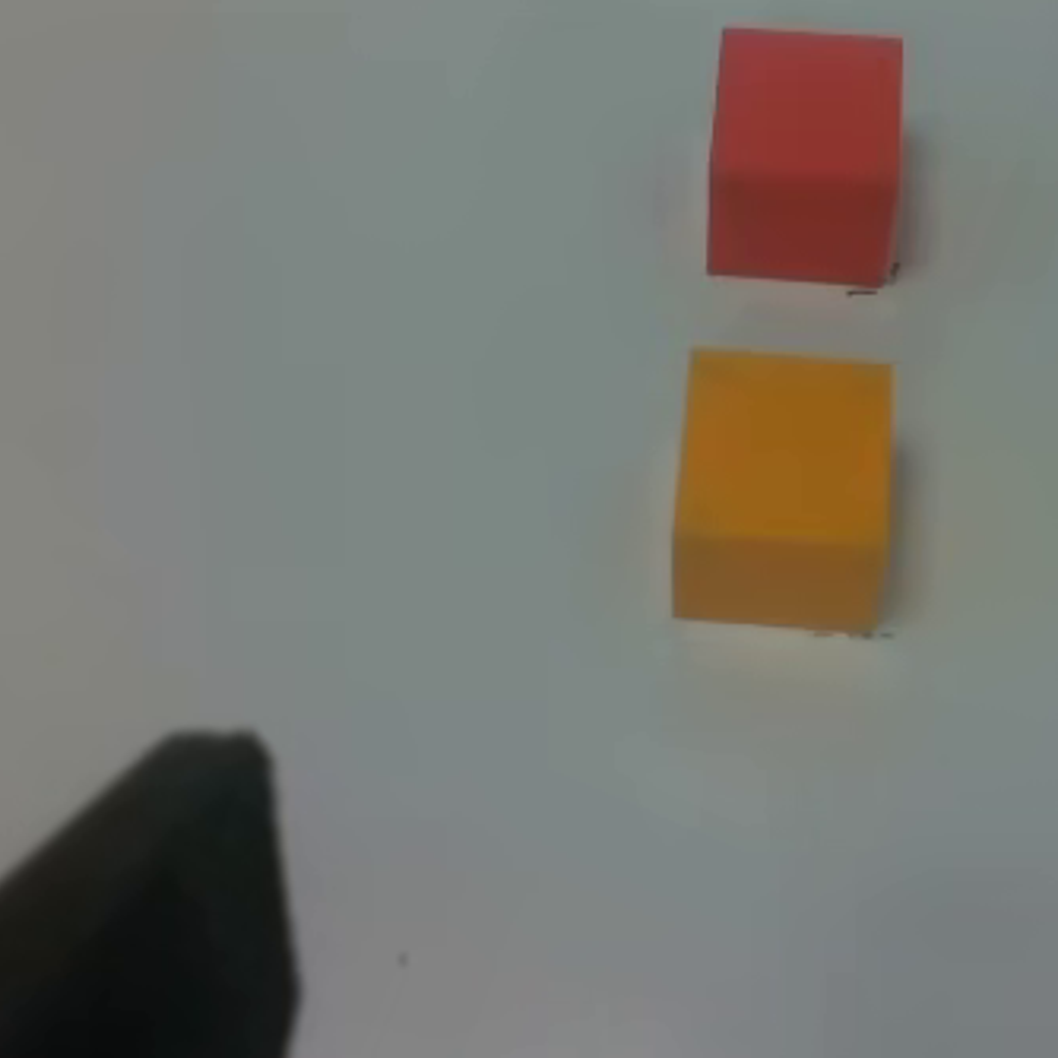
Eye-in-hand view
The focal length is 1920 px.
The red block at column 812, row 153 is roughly 4 cm across.
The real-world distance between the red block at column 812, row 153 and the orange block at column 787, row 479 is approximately 8 cm.
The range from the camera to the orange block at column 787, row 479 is 37 cm.
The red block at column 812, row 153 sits 41 cm from the camera.
